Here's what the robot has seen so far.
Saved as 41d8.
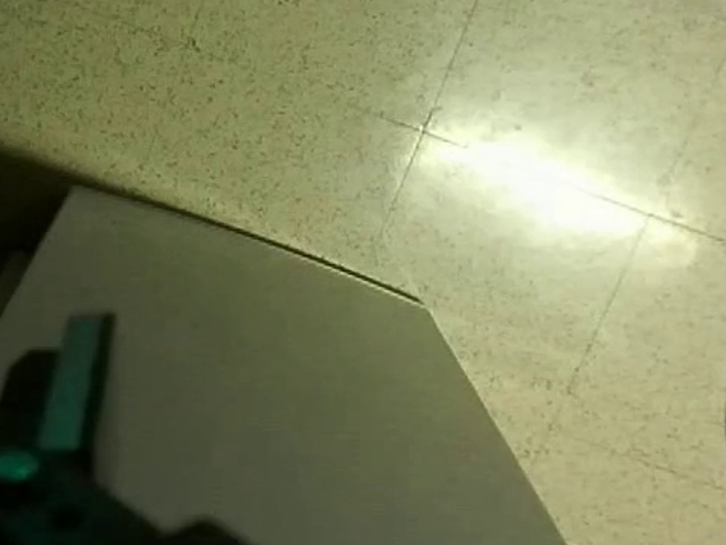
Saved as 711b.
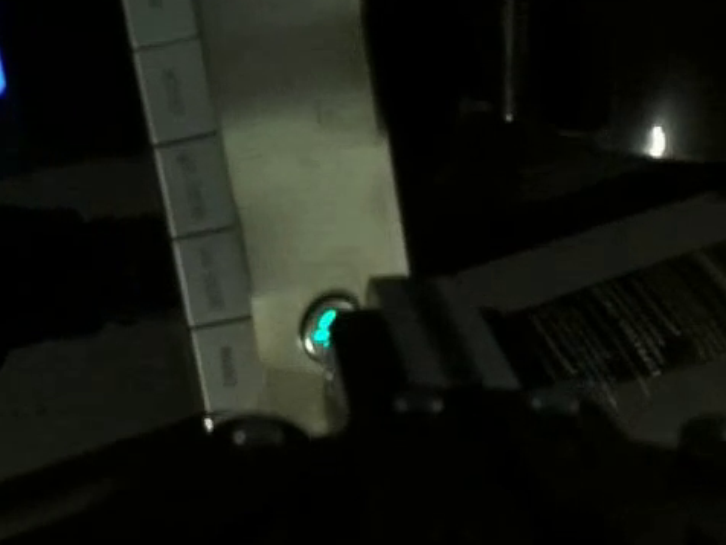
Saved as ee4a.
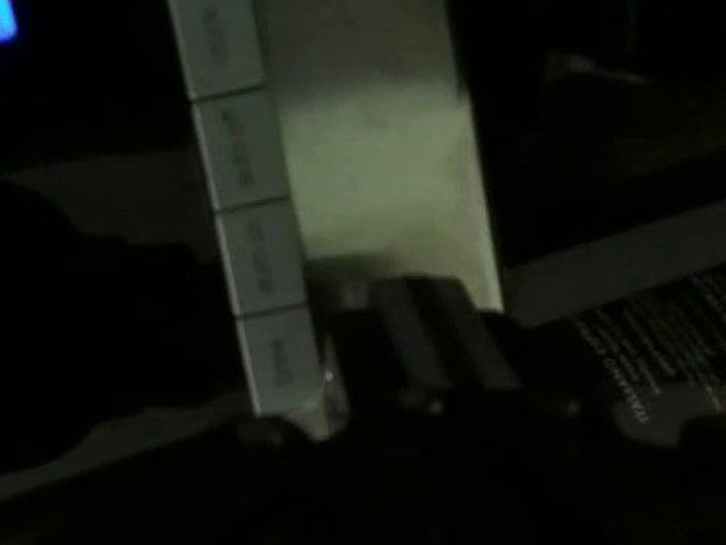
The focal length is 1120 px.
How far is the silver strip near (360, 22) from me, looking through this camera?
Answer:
0.16m
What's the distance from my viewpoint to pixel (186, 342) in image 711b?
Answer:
0.19m
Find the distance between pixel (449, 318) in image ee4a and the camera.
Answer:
0.16m
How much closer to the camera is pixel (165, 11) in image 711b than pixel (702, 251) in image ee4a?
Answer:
0.10m
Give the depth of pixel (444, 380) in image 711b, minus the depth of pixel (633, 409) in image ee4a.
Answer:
-0.17m
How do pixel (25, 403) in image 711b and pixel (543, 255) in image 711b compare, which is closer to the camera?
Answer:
pixel (25, 403) in image 711b
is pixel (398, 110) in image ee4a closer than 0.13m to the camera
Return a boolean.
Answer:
false
